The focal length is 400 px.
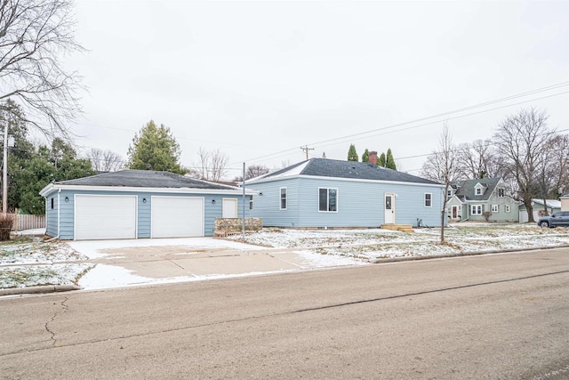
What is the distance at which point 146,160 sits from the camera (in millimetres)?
41906

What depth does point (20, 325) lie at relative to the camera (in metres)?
5.54

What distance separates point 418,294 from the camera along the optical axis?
24.6ft

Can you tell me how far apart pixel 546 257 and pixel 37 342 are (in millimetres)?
14646

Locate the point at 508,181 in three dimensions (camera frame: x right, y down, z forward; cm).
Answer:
(3242, -116, 5825)

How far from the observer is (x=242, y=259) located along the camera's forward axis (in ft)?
40.1

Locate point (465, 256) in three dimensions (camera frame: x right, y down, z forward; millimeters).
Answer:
(6378, 2351, 14164)

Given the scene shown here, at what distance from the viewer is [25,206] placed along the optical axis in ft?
103

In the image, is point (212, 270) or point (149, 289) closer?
point (149, 289)

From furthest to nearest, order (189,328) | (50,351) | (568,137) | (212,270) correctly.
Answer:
(568,137) → (212,270) → (189,328) → (50,351)

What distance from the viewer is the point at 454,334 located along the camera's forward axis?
500 centimetres

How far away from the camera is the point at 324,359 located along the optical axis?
13.6 feet

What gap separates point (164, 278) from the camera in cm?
925

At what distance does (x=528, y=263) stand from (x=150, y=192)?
52.6 feet

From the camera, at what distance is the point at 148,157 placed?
137ft

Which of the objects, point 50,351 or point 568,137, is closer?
point 50,351

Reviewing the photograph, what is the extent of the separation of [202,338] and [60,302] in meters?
3.66

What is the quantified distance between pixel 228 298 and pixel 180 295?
95 centimetres

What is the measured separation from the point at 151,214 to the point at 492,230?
70.2 ft

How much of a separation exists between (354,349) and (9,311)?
18.0 feet

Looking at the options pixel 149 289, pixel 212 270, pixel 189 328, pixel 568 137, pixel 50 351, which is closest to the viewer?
pixel 50 351

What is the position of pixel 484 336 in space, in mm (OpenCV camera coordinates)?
(2440, 1786, 4891)
